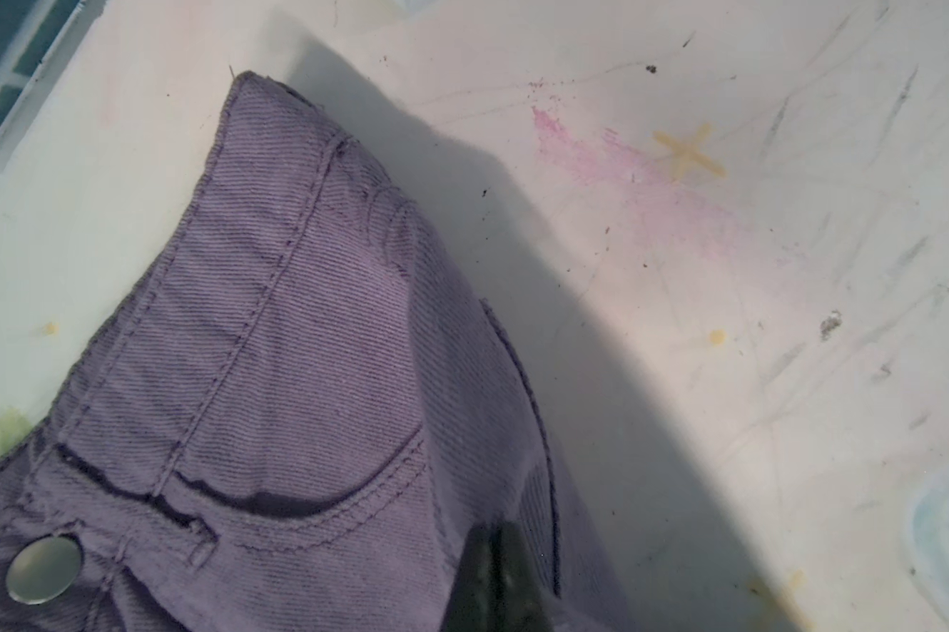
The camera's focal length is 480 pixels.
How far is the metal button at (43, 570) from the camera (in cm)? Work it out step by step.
Actual size ≈ 2.0 cm
Endpoints: (23, 548), (63, 591)
Size in the image = √((63 - 23)² + (591 - 548)²) = 59 px
Depth = focal length · actual size / size in the image = 480 · 2.0 / 59 = 16.3 cm
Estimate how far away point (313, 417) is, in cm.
15.5
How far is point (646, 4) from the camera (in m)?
0.15
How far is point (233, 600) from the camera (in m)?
0.15
